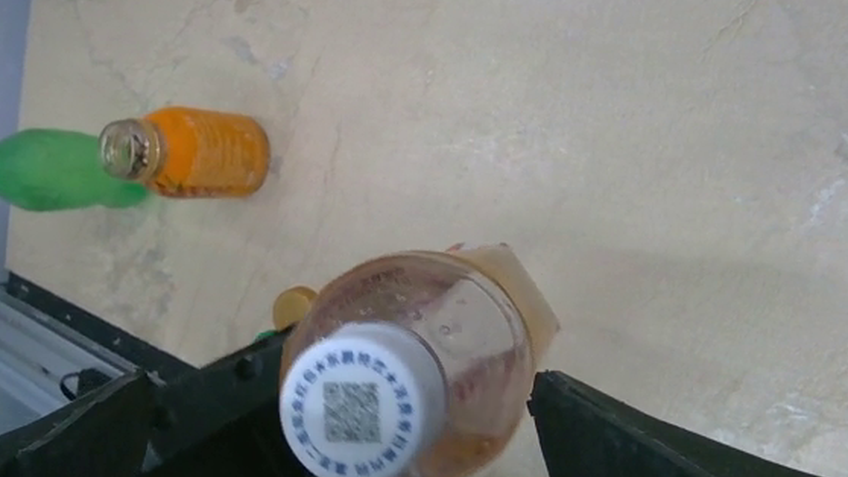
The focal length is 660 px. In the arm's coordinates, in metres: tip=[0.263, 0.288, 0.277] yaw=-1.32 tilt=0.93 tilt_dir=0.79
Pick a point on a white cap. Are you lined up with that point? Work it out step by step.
White cap: at (365, 389)
Spot straight below the gripper: (341, 393)
Gap right in the image ≈ 0.017 m
Gap up in the image ≈ 0.005 m
Image right, in the arm's axes = (cos(yaw), sin(yaw)) = (cos(-1.32), sin(-1.32)) = (0.248, -0.969)
Image up, in the arm's axes = (-sin(yaw), cos(yaw)) = (0.969, 0.248)
Move = gap right × image right + gap up × image up = 0.017 × (0.248, -0.969) + 0.005 × (0.969, 0.248) = (0.009, -0.015) m
New position = tip + move = (0.263, 0.288) + (0.009, -0.015) = (0.272, 0.273) m
Distance to move = √(0.009² + (-0.015)²) = 0.017 m
Lined up (within 0.02 m)? 0.017 < 0.02, so yes
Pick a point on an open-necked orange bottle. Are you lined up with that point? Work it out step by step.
Open-necked orange bottle: at (186, 151)
Spot straight below the gripper: (341, 393)
Gap right in the image ≈ -0.240 m
Gap up in the image ≈ 0.095 m
Image right, in the arm's axes = (cos(yaw), sin(yaw)) = (cos(-1.32), sin(-1.32)) = (0.248, -0.969)
Image up, in the arm's axes = (-sin(yaw), cos(yaw)) = (0.969, 0.248)
Move = gap right × image right + gap up × image up = -0.240 × (0.248, -0.969) + 0.095 × (0.969, 0.248) = (0.033, 0.256) m
New position = tip + move = (0.263, 0.288) + (0.033, 0.256) = (0.296, 0.544) m
Distance to move = √(0.033² + 0.256²) = 0.258 m
Lined up (within 0.02 m)? 0.258 ≥ 0.02, so no
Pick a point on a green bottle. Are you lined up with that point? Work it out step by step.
Green bottle: at (38, 169)
Spot straight below the gripper: (341, 393)
Gap right in the image ≈ -0.360 m
Gap up in the image ≈ 0.088 m
Image right, in the arm's axes = (cos(yaw), sin(yaw)) = (cos(-1.32), sin(-1.32)) = (0.248, -0.969)
Image up, in the arm's axes = (-sin(yaw), cos(yaw)) = (0.969, 0.248)
Move = gap right × image right + gap up × image up = -0.360 × (0.248, -0.969) + 0.088 × (0.969, 0.248) = (-0.004, 0.371) m
New position = tip + move = (0.263, 0.288) + (-0.004, 0.371) = (0.259, 0.659) m
Distance to move = √((-0.004)² + 0.371²) = 0.371 m
Lined up (within 0.02 m)? 0.371 ≥ 0.02, so no
